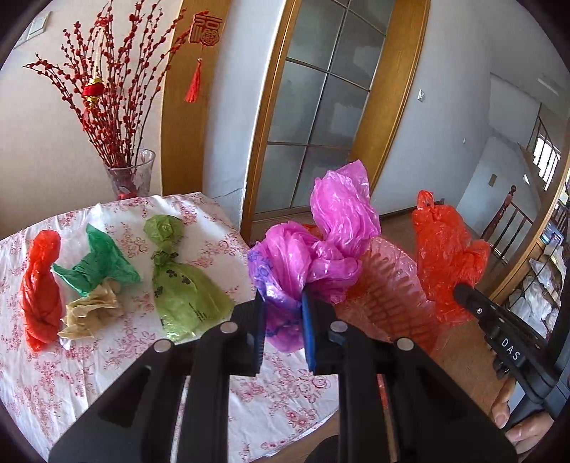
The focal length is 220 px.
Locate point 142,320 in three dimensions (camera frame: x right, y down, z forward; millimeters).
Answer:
(-153, 96, 188)

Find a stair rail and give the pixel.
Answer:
(494, 222)

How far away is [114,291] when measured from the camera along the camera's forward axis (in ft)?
0.604

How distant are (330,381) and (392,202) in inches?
81.61

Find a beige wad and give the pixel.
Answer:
[93,313]

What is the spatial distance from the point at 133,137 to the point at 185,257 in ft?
1.104

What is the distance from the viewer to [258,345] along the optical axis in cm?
7.3

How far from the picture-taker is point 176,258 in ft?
0.888

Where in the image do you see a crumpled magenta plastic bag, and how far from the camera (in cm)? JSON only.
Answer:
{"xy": [321, 246], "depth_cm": 12.5}

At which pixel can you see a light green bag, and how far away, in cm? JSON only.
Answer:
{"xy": [182, 281], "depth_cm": 22.8}

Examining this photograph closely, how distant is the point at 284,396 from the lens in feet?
0.548

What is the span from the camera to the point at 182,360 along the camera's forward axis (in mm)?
63

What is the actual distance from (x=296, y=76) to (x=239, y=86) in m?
0.548

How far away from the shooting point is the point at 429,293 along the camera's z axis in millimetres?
177

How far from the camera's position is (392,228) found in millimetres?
1988

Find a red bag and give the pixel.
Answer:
[41,285]

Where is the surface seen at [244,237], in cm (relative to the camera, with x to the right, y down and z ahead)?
(-20.0, 2.6, 113.4)

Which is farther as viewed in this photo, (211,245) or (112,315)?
(211,245)

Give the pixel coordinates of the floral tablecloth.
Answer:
[107,374]

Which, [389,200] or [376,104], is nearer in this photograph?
[376,104]

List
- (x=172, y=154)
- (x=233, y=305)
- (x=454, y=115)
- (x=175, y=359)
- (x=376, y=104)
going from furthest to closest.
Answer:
(x=454, y=115) > (x=376, y=104) > (x=172, y=154) > (x=233, y=305) > (x=175, y=359)

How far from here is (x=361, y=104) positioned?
1341 mm

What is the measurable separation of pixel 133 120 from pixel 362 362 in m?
0.544
